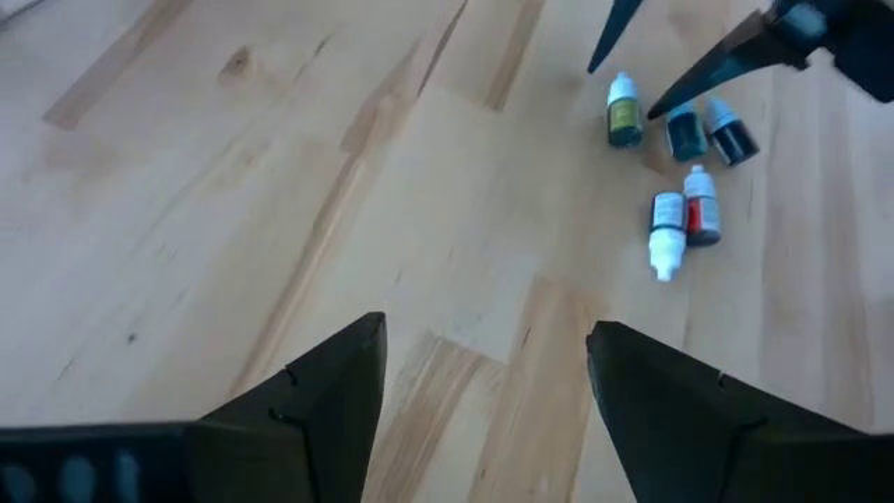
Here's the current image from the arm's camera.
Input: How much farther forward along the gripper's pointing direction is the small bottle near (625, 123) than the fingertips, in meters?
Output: 0.162
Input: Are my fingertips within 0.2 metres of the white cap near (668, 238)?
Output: Yes.
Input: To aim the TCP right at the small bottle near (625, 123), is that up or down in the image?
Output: up
